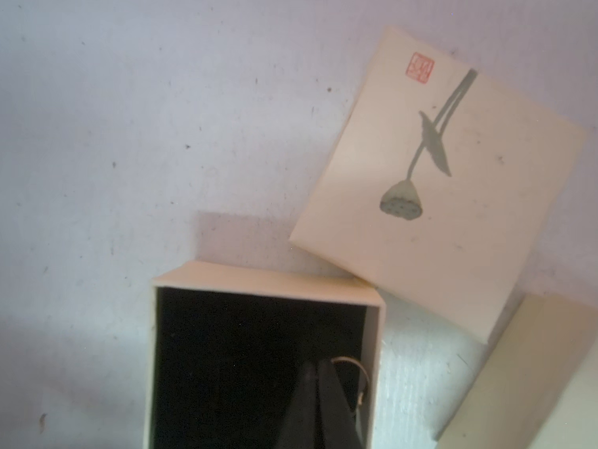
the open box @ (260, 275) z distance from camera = 4.7 inches
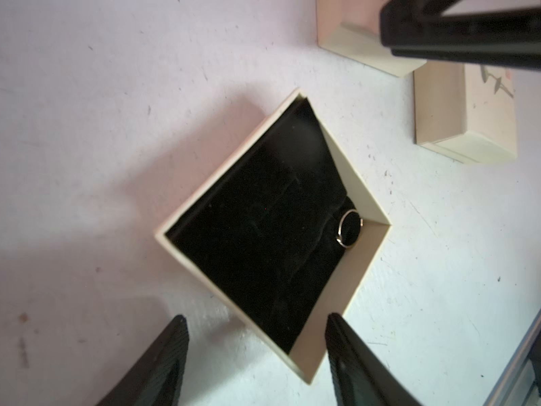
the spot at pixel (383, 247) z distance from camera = 6.8 inches
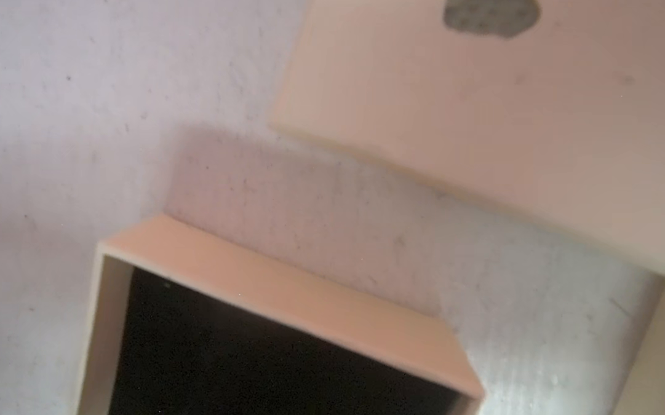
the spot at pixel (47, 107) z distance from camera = 4.3 inches
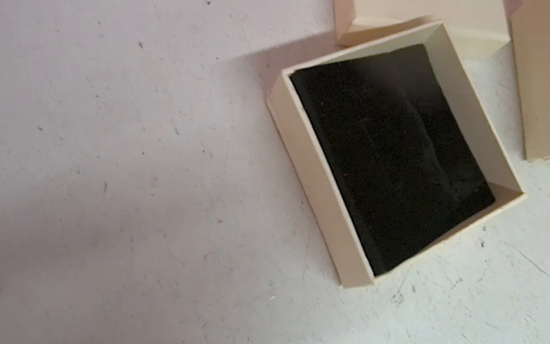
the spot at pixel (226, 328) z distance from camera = 7.4 inches
